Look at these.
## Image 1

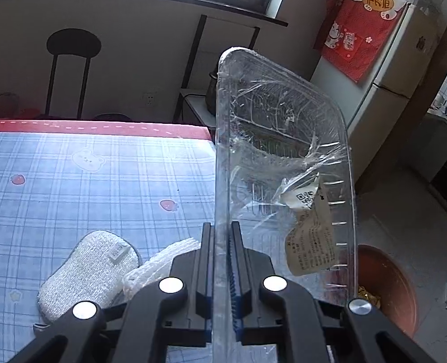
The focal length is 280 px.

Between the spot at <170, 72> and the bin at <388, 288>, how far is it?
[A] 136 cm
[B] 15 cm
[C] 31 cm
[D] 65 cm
A

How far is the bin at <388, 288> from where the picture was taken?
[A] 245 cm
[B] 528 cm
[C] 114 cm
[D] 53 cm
D

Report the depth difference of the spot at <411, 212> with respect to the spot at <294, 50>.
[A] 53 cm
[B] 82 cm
A

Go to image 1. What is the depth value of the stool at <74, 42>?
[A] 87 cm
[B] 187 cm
A

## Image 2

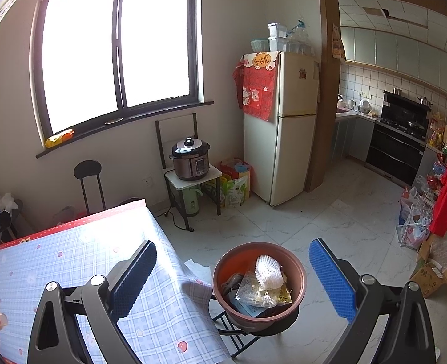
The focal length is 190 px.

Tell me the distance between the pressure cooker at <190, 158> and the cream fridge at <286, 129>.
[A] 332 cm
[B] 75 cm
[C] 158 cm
B

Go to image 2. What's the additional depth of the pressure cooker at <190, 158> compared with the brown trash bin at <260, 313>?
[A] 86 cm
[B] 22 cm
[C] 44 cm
A

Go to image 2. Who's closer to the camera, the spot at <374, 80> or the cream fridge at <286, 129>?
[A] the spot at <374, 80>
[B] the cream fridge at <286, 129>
B

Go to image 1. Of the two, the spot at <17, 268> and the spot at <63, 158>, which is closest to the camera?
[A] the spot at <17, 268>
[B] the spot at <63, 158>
A

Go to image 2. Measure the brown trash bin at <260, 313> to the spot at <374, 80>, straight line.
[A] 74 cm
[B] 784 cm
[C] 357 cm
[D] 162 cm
C

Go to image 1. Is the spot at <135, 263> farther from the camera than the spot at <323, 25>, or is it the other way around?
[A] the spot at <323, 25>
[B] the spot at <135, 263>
A

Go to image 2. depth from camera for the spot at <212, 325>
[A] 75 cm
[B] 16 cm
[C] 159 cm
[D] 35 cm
D

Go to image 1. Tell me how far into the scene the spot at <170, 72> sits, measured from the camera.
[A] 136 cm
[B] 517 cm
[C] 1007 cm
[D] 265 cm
A

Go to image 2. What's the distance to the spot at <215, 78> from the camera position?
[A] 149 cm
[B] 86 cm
A

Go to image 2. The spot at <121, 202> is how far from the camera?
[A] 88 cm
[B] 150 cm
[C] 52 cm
B

